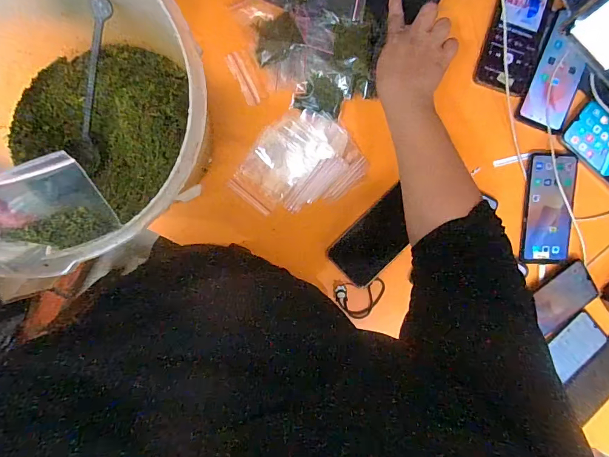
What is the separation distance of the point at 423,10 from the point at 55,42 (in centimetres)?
43.6

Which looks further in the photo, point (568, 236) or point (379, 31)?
point (568, 236)

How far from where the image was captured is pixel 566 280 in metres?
0.568

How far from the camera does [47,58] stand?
452 mm

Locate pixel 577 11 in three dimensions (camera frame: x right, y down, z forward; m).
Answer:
(0.372, -0.295, 0.495)

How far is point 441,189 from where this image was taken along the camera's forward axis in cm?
41.7

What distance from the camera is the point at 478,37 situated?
51.7 cm

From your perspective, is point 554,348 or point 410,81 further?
point 554,348

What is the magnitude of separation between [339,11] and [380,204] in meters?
0.258

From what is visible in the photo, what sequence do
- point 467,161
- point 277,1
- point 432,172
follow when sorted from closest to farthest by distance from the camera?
point 432,172, point 277,1, point 467,161

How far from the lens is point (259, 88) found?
0.511m

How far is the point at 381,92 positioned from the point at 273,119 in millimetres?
150

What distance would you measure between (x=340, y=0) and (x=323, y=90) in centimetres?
11.3

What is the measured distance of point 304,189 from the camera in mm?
533

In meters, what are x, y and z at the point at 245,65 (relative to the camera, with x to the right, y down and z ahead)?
(-0.077, -0.216, 0.506)

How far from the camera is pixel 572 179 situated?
542 mm

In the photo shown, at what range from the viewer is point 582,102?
529mm

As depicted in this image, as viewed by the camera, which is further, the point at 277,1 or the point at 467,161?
the point at 467,161

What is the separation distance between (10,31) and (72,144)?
122 millimetres

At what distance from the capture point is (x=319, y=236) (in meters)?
0.543

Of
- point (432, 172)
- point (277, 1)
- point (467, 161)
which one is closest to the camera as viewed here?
point (432, 172)

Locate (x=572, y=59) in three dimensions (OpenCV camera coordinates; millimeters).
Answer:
(377, -238, 513)

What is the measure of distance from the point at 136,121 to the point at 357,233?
0.310 metres
